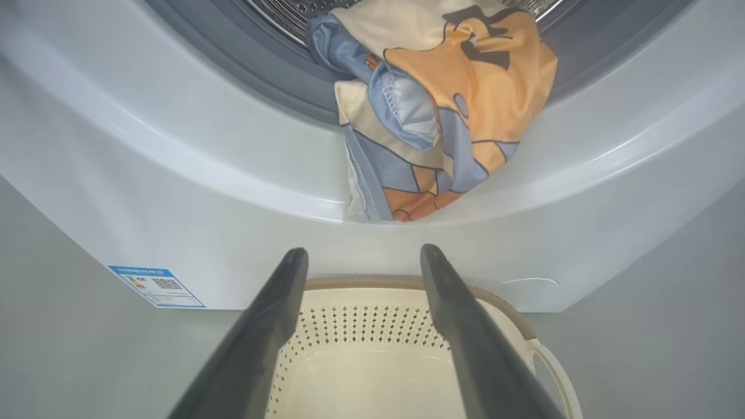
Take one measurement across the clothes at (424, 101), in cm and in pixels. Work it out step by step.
Actual span ≈ 12.8 cm
Edges: (339, 122), (556, 69)
Span in pixels = sqrt((556 - 339)^2 + (122 - 69)^2) = 223 px
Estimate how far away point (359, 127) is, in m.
0.175
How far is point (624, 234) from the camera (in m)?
0.256
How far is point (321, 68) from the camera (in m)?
0.200
